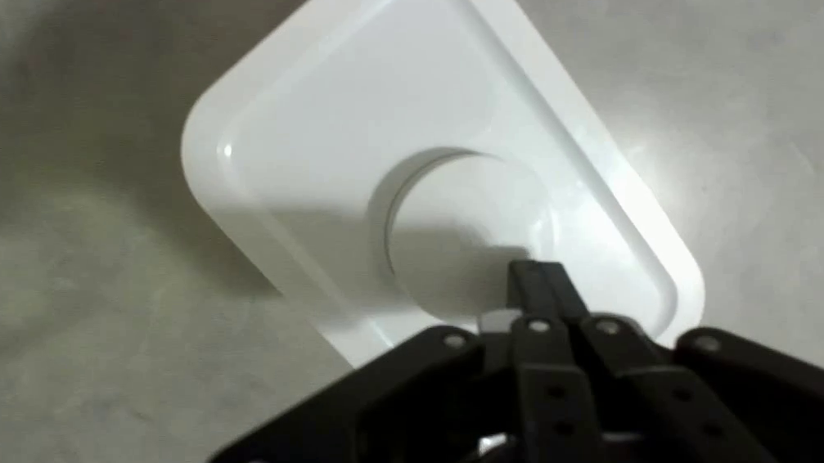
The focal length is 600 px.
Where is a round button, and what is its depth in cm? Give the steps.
Pixel: (471, 216)
Edges: (406, 292), (530, 171)
Span in pixels = sqrt((530 - 406)^2 + (292 - 171)^2) = 173 px
Physical span: about 5.0 cm
Distance = focal length * physical span / span in pixels = 600 * 5.0 / 173 = 17.3 cm
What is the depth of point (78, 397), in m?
0.33
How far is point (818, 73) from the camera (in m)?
0.37
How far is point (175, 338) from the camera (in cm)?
33.3
